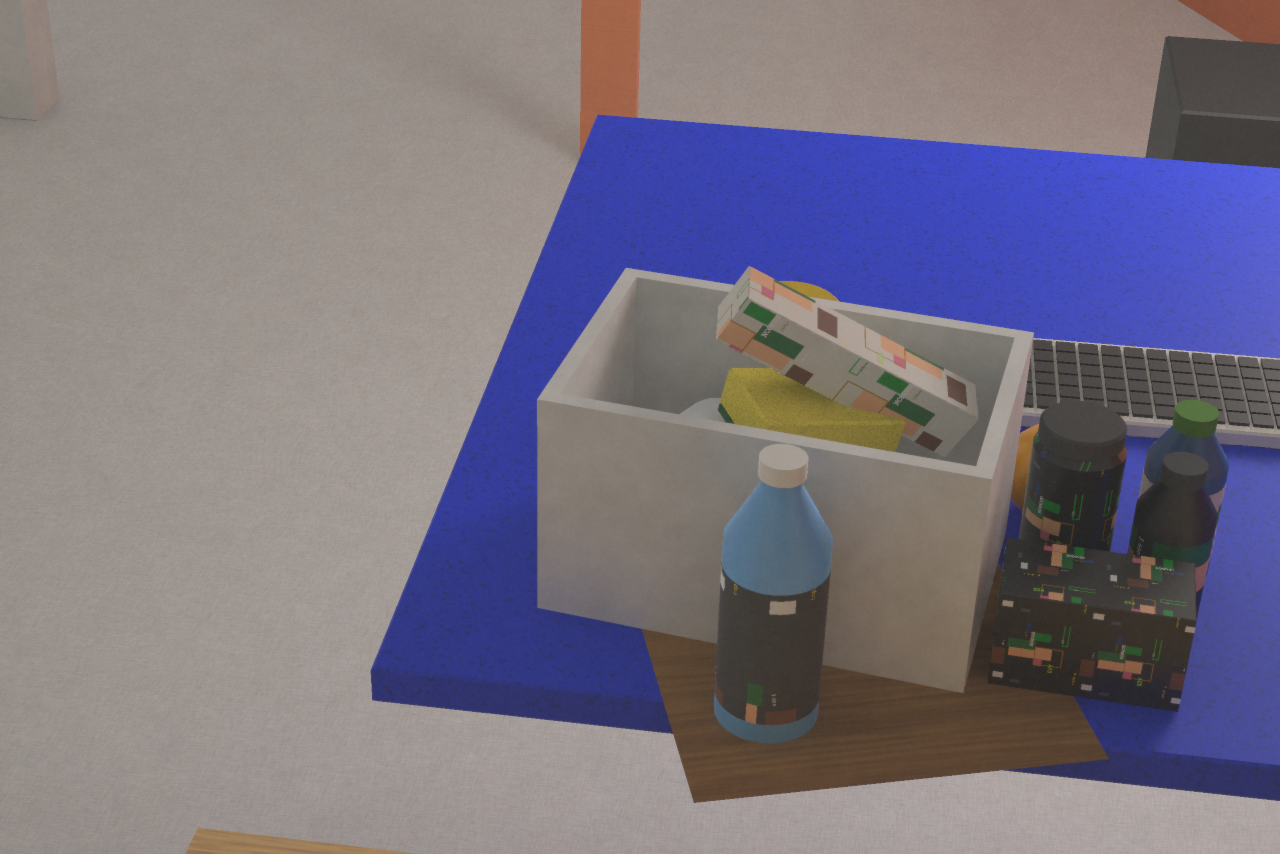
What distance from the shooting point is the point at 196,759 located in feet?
8.515

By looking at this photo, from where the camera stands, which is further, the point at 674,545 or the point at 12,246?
the point at 12,246

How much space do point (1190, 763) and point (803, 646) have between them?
0.267m

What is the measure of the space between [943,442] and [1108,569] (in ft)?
0.470

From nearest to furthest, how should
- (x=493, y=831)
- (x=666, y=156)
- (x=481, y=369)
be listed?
1. (x=666, y=156)
2. (x=493, y=831)
3. (x=481, y=369)

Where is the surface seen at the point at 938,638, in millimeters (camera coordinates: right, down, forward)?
(197, 139, 1370)

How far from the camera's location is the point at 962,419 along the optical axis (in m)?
1.424

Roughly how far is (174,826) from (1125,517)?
4.485ft

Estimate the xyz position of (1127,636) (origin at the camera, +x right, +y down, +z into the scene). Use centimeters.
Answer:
(31.7, 13.6, 135.2)

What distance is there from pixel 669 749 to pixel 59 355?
139.2cm

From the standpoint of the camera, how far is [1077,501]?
55.47 inches

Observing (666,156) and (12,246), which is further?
(12,246)

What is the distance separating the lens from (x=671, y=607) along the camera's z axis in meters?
1.422

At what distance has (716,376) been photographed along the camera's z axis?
1.542 metres

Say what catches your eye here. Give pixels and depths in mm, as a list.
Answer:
- bottle [773,605]: 1281 mm
- box [845,360]: 1399 mm

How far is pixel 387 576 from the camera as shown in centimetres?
293.7

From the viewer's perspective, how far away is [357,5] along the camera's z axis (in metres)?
4.878

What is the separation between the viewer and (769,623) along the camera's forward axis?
128.8cm
